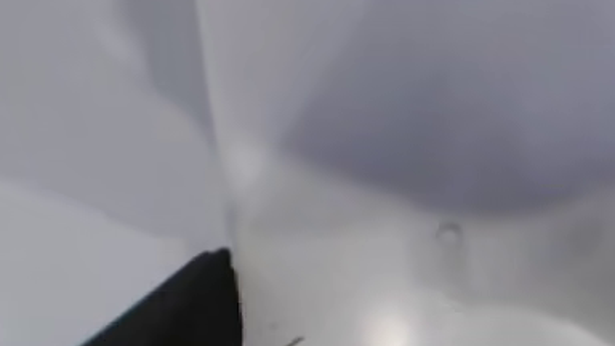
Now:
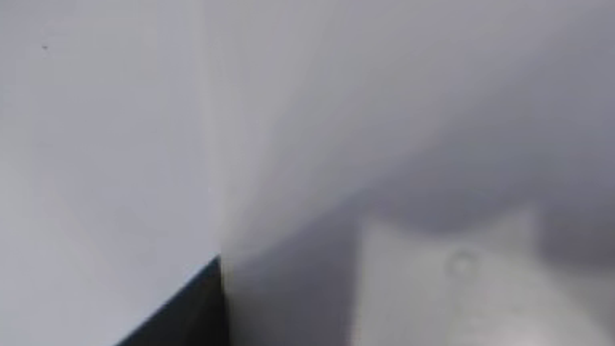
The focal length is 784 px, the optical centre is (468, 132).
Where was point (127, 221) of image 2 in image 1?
out of view
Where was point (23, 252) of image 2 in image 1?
out of view
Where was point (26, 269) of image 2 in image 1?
out of view
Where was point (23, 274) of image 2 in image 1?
out of view
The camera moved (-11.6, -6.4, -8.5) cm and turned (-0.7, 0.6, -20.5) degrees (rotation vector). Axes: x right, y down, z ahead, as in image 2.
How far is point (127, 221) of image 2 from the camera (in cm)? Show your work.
Same point in image 1: out of view, so can't triangulate
Depth ~ 21.5 cm
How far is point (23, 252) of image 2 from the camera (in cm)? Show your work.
Same point in image 1: out of view, so can't triangulate
Depth ~ 21.8 cm
